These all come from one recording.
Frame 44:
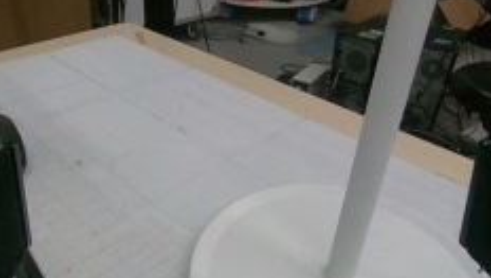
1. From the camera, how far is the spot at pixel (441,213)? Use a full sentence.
The spot at pixel (441,213) has a depth from the camera of 16.2 in.
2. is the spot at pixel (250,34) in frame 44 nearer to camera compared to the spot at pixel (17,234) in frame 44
no
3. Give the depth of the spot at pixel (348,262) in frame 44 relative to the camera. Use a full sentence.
The spot at pixel (348,262) in frame 44 sits 12.1 in from the camera.
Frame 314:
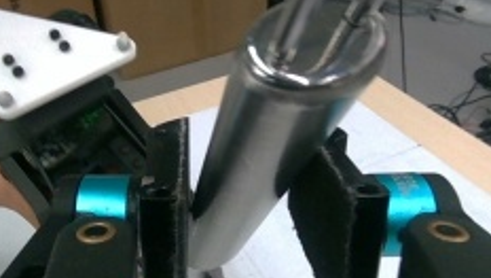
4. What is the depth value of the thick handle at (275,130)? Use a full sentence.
In camera coordinates, the thick handle at (275,130) has a depth of 3.2 in.
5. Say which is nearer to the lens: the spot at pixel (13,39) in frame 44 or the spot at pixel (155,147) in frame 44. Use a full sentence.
Looking at the spot at pixel (13,39) in frame 44 and the spot at pixel (155,147) in frame 44, the camera sits closer to the spot at pixel (155,147) in frame 44.
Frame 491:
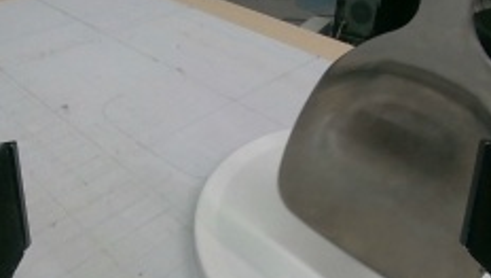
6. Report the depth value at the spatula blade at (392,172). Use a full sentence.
The distance from the camera to the spatula blade at (392,172) is 8.7 in.
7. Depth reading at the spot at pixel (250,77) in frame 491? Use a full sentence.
The depth of the spot at pixel (250,77) in frame 491 is 17.6 in.
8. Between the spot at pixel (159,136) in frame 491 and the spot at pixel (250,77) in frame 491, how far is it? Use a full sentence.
The spot at pixel (159,136) in frame 491 lies at a distance from the spot at pixel (250,77) in frame 491 of about 5.0 in.
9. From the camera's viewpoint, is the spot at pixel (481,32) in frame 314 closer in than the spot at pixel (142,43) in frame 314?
no
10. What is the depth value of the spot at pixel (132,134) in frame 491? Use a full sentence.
Seen from the camera, the spot at pixel (132,134) in frame 491 lies at a depth of 14.1 in.
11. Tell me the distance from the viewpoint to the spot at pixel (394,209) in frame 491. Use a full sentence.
Relative to the camera, the spot at pixel (394,209) in frame 491 sits at a depth of 8.8 in.
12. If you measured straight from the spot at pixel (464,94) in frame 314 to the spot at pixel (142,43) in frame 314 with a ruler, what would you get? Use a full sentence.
distance from the spot at pixel (464,94) in frame 314 to the spot at pixel (142,43) in frame 314 is roughly 53.1 in
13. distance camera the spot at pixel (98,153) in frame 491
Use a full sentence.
The camera depth at the spot at pixel (98,153) in frame 491 is 13.2 in.
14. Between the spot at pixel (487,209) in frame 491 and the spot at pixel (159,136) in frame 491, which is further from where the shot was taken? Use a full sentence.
Of the spot at pixel (159,136) in frame 491 and the spot at pixel (487,209) in frame 491, the one with the larger depth is the spot at pixel (159,136) in frame 491.
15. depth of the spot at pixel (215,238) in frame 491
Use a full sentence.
The estimated depth of the spot at pixel (215,238) in frame 491 from the camera is 10.3 in.
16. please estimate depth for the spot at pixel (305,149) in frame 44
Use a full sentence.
Judging by eye, the spot at pixel (305,149) in frame 44 is 19.1 in from the camera.
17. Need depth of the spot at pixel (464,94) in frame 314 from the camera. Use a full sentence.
The distance between the lens and the spot at pixel (464,94) in frame 314 is 76.4 in.
